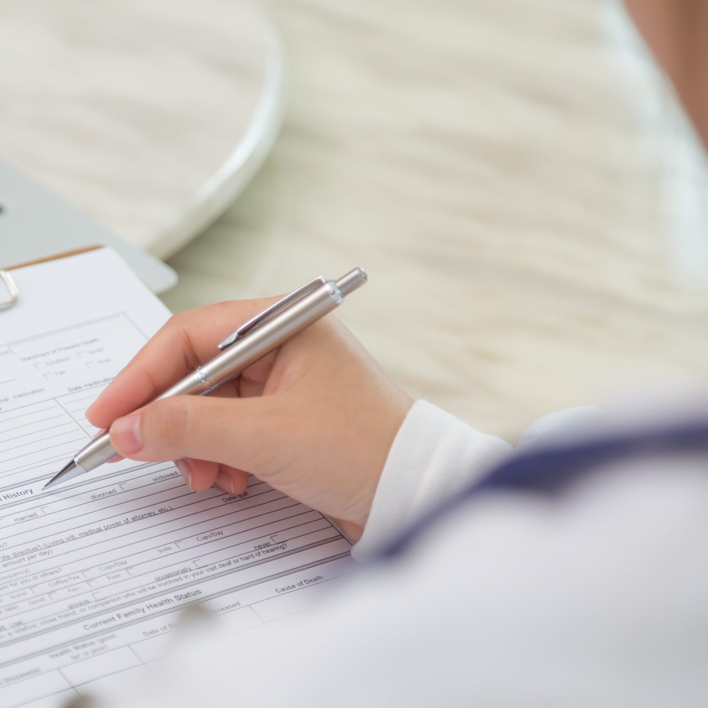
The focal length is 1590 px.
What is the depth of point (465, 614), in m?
0.44
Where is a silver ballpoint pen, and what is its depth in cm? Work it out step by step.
Position in the image: (237, 354)
Edge pixels: (43, 487), (361, 268)
Size in the image = √((361 - 43)² + (487 - 268)²) = 386 px
Real size ≈ 15.5 cm
Distance from the camera = focal length × real size / size in the image = 1590 × 15.5 / 386 = 63.8 cm
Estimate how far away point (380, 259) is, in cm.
86.0
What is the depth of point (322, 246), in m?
0.87
